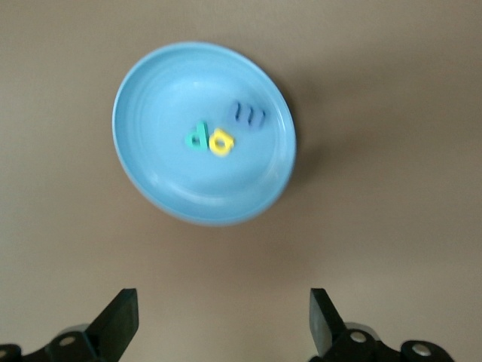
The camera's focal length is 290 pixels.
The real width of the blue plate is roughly 0.194 metres.
